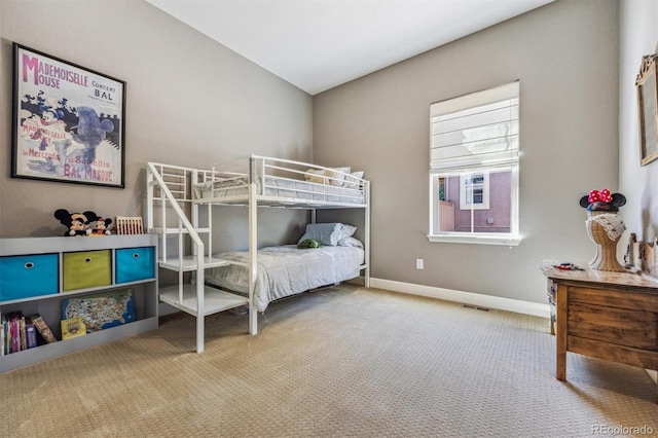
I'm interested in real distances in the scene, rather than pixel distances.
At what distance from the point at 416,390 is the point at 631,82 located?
2.42m

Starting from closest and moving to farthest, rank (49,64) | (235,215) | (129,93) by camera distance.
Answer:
1. (49,64)
2. (129,93)
3. (235,215)

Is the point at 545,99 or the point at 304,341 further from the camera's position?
the point at 545,99

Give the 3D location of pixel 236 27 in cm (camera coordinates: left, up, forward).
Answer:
(88, 184, 260)

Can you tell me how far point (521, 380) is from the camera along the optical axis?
144 centimetres

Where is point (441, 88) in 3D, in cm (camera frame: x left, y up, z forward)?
(-121, 140, 291)

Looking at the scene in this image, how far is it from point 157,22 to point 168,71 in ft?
1.31

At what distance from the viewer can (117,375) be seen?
1.50 metres

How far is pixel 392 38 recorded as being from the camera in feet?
9.09

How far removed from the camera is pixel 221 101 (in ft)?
9.48

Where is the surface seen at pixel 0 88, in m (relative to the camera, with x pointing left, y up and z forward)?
(2.06, 0.81, 1.69)

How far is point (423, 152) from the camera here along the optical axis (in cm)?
304

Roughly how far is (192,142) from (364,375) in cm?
251

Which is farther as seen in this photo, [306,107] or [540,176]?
[306,107]

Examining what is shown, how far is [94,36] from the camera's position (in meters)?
2.05

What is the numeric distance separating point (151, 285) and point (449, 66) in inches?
138

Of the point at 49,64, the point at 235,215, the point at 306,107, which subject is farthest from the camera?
the point at 306,107

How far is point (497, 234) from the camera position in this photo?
262 centimetres

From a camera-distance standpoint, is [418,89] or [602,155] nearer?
[602,155]

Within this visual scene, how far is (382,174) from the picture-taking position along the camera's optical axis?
3.34 metres

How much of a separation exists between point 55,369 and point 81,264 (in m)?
0.61

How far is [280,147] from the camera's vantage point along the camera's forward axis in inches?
139

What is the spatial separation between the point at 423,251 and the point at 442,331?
1082 millimetres
